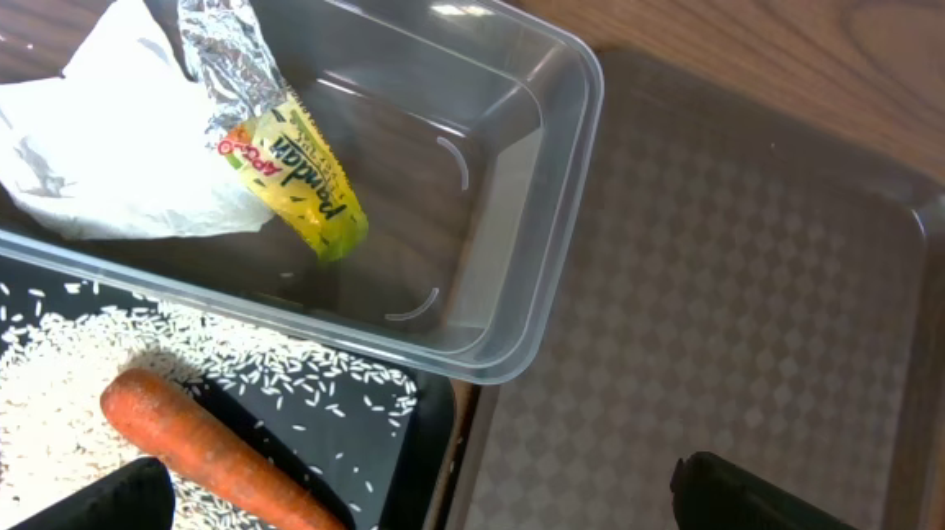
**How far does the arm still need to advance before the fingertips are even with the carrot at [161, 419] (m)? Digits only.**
0.10

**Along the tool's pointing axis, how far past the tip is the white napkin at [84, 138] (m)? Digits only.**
0.17

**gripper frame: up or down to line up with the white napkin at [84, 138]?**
up

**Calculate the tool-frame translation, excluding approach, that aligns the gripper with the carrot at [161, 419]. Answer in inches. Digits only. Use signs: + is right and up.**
(-4, -3)

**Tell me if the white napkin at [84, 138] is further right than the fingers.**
no

